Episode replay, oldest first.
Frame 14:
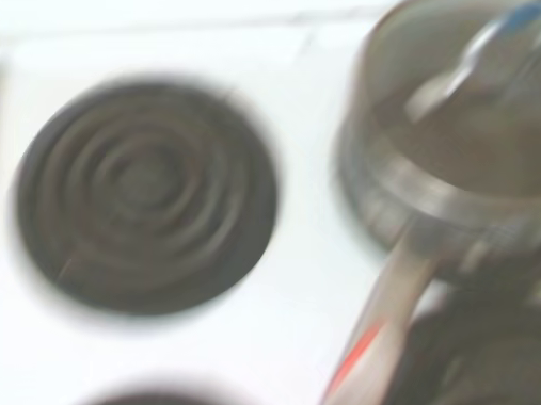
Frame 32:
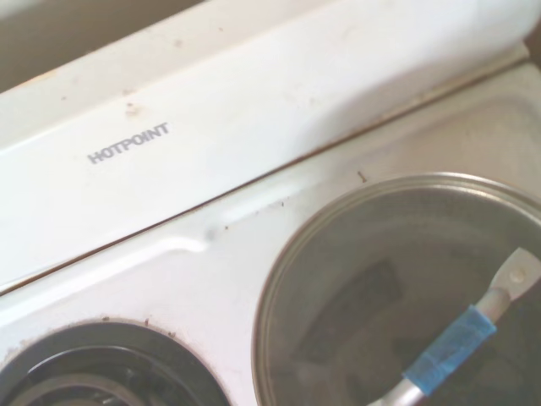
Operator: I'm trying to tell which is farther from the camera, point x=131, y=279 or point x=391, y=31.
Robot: point x=131, y=279
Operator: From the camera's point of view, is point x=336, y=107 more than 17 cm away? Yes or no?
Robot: yes
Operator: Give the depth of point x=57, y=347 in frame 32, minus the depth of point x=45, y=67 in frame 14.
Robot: -17 cm
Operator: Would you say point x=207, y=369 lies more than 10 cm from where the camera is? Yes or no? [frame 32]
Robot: yes
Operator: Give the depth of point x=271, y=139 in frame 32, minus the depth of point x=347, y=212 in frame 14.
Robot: -14 cm
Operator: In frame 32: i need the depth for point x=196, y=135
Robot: 29 cm
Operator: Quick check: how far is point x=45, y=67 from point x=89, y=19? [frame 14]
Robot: 5 cm
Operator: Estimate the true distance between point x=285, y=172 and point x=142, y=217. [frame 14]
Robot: 11 cm
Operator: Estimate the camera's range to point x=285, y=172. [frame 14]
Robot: 47 cm
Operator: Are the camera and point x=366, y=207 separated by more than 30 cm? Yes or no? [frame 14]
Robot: yes
